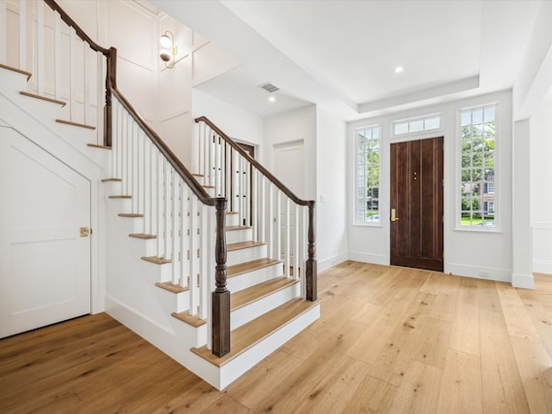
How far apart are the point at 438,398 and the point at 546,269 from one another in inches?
167

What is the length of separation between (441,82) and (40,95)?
492cm

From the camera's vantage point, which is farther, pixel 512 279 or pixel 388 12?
pixel 512 279

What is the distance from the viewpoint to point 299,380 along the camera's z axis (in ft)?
5.78

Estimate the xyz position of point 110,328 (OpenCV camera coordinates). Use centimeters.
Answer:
(-153, 112, 246)

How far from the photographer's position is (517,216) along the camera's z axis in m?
3.60

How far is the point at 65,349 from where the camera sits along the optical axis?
2106 mm

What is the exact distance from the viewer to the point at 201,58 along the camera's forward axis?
361cm

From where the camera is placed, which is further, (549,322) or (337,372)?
(549,322)

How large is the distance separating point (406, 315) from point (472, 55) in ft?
10.5

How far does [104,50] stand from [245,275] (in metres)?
2.86

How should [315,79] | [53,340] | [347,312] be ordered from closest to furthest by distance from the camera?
[53,340]
[347,312]
[315,79]

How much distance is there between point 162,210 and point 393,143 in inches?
165

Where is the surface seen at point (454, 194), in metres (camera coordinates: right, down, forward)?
(2.86, -0.20, 4.23)

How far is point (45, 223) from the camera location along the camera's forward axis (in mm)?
2460

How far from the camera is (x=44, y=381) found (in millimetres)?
1743

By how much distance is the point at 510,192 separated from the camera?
12.4 ft

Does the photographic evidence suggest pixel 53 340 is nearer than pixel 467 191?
Yes

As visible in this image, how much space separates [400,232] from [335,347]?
319 centimetres

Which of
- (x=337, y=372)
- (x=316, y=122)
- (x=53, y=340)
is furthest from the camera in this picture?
(x=316, y=122)

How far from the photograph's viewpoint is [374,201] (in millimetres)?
5044

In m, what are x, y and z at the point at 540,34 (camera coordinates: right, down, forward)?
(2.17, -1.41, 2.15)

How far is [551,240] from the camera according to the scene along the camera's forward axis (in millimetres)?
4205
